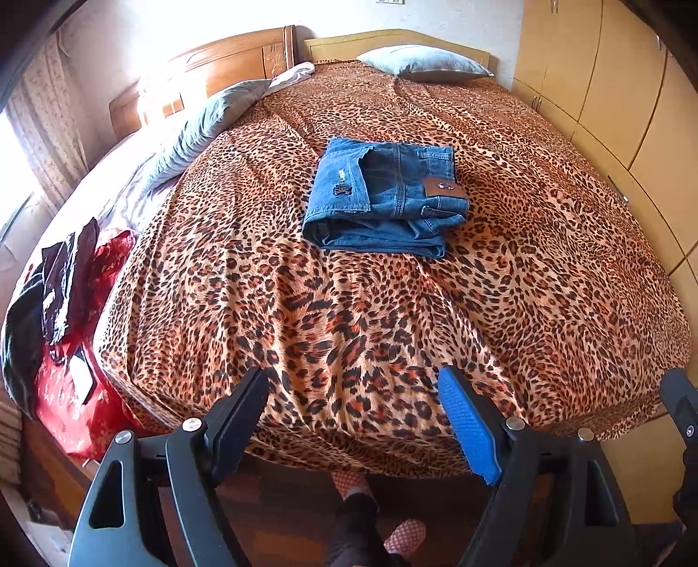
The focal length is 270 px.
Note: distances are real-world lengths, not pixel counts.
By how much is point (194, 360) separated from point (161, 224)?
0.330 meters

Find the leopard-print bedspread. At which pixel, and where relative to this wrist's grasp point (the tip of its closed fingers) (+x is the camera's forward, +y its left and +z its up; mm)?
(305, 305), offset (204, 56, 18)

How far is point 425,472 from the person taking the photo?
396 millimetres

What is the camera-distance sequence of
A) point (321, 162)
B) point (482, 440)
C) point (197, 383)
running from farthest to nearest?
1. point (321, 162)
2. point (197, 383)
3. point (482, 440)

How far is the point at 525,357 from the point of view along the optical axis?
0.284 meters

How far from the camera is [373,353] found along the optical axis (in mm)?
303

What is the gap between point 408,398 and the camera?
28.0cm

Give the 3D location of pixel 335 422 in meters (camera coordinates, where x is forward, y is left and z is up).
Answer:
(0.271, 0.017, -0.143)

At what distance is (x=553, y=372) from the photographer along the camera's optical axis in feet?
0.880

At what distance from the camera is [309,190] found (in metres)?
0.449

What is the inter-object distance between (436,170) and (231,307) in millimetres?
387

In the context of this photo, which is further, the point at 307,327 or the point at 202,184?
the point at 202,184

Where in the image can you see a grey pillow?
(423, 63)

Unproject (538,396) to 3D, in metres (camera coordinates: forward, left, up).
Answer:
(0.253, -0.232, -0.129)

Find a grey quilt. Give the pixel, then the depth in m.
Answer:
(205, 127), 0.641 m

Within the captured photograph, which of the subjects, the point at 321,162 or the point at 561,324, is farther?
the point at 321,162

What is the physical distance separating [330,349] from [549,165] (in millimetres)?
784

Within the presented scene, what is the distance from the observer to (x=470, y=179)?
0.481 metres

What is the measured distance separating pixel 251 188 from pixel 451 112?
718mm

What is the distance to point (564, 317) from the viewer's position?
31.0 centimetres
